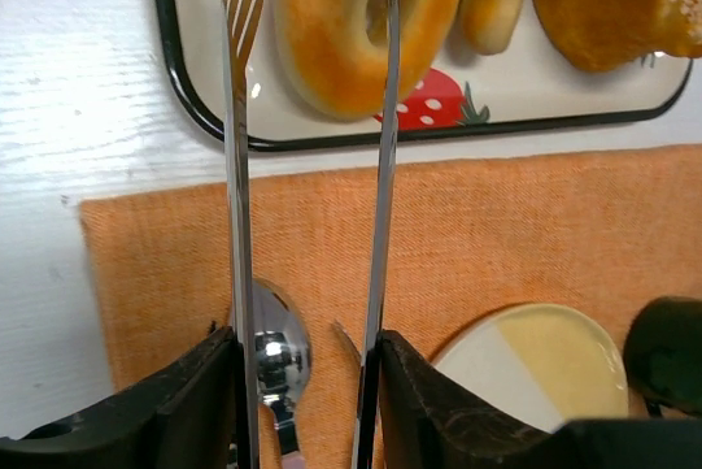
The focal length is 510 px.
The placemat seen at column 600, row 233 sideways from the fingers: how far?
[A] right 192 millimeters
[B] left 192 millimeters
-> A
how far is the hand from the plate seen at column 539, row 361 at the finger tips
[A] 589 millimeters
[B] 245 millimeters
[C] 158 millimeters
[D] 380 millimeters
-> B
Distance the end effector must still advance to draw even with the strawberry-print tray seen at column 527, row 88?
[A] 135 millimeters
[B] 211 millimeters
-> B
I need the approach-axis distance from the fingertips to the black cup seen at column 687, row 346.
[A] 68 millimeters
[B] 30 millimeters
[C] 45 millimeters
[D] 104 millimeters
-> D
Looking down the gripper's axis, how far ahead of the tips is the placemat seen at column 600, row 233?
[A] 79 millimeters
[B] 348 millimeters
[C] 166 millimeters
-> C
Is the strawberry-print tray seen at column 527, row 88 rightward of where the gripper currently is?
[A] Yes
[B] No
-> A
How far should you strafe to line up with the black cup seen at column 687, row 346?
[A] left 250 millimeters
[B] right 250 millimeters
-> B
